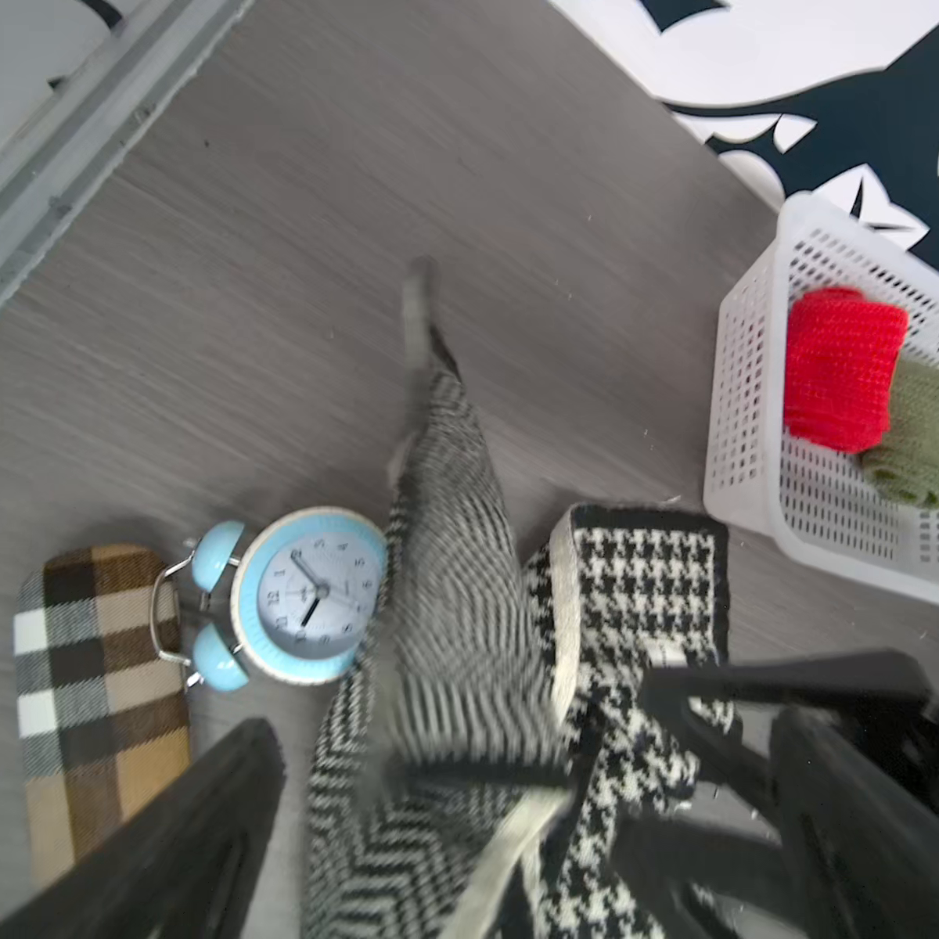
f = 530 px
approach-axis distance from the jaw tips to the plaid case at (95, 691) (mm)	103
remaining gripper advance to the blue alarm clock (mm)	148
fingertips to the white basket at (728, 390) (mm)	396
fingertip-to-plaid case lateral offset (mm)	left: 188
the blue alarm clock lateral offset from jaws (mm)	left: 102
